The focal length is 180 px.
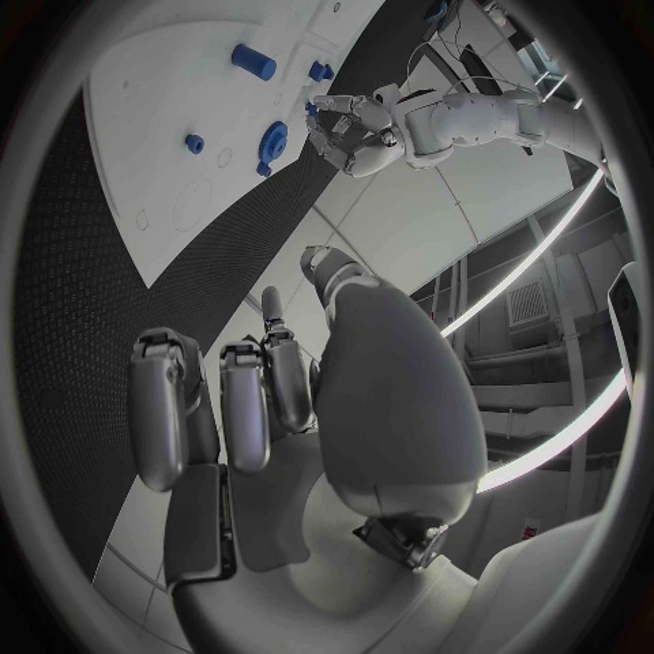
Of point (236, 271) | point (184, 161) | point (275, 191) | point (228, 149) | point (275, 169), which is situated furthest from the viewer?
point (236, 271)

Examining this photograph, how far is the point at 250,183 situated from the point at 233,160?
0.287ft

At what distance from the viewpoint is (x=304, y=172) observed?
1.726 ft

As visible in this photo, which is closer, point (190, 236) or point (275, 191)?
point (190, 236)

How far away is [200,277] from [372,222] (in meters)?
1.17

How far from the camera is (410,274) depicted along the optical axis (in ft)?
4.24

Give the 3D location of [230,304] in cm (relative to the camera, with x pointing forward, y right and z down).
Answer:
(69.1, -37.5, -6.7)

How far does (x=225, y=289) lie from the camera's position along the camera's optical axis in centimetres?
52.4

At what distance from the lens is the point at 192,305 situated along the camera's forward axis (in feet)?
1.16

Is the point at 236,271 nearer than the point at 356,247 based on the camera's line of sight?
Yes

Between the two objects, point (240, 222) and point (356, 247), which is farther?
point (356, 247)

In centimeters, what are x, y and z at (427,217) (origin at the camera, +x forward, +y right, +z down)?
(114.1, 77.2, -63.9)

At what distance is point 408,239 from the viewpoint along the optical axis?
48.18 inches

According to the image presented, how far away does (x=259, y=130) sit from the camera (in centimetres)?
19.6

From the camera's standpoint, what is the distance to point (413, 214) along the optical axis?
114.5 centimetres

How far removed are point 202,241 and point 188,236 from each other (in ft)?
0.17

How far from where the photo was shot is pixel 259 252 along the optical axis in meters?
0.66

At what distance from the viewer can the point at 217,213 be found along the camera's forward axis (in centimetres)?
24.8

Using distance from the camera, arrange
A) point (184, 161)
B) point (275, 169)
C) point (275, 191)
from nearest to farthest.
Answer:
point (184, 161), point (275, 169), point (275, 191)

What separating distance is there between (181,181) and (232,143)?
7.7 cm

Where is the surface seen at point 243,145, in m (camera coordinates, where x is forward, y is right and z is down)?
(0.191, -0.109, -0.198)

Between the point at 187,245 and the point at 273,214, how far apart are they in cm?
36.8

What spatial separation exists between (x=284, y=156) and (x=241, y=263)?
309 millimetres
